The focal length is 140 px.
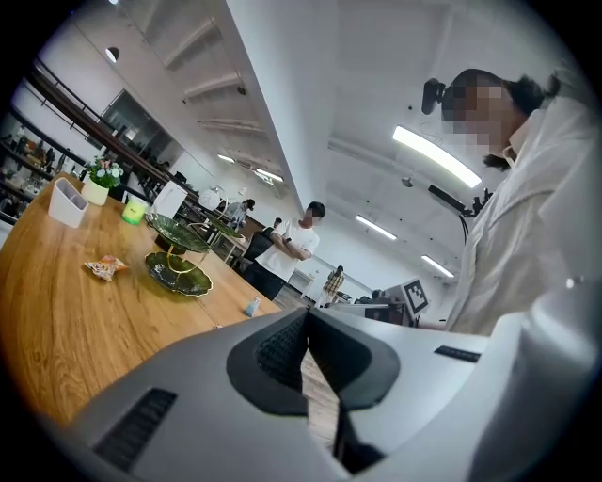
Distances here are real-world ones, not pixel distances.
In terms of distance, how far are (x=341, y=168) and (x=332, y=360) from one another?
12.473 feet

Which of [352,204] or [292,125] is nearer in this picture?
[292,125]

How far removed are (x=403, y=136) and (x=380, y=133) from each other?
97.6 centimetres

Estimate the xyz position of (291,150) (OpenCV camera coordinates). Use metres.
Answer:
(-0.180, -1.360, 1.939)

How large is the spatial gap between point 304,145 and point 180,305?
2562 millimetres

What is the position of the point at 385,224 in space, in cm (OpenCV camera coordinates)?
(261.1, -49.4, 415.2)

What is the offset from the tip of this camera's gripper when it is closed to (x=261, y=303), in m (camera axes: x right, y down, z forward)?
(-0.225, 0.283, 0.590)

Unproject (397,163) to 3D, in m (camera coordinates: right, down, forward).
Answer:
(1.818, -1.481, 2.256)

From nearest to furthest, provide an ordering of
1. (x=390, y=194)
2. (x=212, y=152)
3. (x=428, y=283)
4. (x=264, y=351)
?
(x=264, y=351)
(x=390, y=194)
(x=428, y=283)
(x=212, y=152)

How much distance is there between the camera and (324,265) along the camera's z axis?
189.91 inches

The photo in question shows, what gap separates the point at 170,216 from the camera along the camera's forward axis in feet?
2.125

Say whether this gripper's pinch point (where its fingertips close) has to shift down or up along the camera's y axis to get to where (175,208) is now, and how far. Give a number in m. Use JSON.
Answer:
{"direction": "up", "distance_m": 0.237}

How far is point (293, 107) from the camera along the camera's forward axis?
56.94 inches

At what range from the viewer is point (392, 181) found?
270.3cm

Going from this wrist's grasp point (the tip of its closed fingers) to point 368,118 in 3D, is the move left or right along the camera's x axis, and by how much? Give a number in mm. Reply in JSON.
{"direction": "right", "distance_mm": 1096}

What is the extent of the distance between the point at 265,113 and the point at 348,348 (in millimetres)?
1963

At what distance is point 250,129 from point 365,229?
4.884 m

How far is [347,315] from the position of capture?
3.68 inches

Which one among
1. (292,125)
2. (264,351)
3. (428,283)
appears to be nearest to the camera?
(264,351)

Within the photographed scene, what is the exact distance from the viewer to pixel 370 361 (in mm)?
47

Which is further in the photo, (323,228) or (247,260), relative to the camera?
(323,228)

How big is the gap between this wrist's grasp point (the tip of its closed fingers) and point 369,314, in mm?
148

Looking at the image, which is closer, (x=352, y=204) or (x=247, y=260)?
(x=247, y=260)

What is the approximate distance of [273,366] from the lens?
0.065 meters

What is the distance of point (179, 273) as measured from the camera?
15.65 inches

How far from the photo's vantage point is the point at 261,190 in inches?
215.23

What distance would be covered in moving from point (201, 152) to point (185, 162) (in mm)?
828
